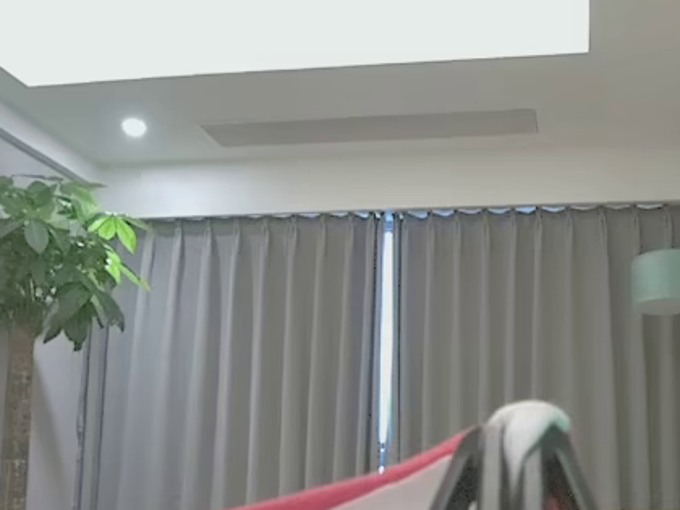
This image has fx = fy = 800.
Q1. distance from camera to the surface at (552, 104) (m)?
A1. 3.328 meters.

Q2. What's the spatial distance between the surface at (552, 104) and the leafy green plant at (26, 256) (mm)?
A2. 2130 millimeters.

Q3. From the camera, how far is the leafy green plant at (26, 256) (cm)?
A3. 330.8 centimeters.

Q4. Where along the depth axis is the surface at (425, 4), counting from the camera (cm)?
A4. 289.7 centimeters.

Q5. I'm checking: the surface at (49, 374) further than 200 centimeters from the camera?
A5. Yes.

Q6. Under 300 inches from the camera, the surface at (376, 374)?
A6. Yes.

